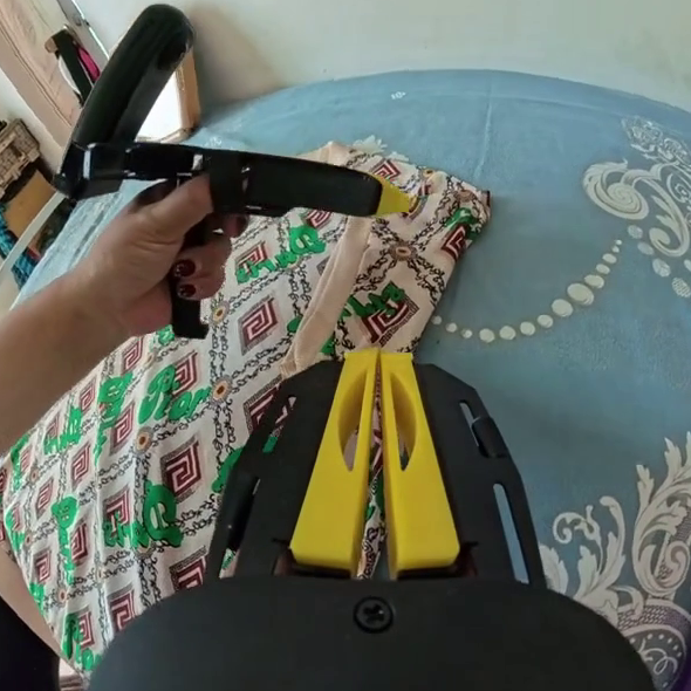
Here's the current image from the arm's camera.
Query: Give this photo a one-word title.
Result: Gripper
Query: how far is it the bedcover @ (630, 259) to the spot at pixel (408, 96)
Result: 17.2 in
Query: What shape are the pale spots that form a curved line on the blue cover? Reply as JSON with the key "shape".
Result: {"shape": "oval"}
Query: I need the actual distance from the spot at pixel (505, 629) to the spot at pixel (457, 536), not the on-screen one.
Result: 0.9 in
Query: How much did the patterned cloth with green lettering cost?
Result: The photo can't tell me what the cloth cost.
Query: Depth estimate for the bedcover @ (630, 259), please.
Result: 8.3 in
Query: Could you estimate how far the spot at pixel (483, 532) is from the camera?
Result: 2.3 in
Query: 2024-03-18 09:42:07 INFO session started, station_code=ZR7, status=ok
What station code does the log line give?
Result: Station code ZR7
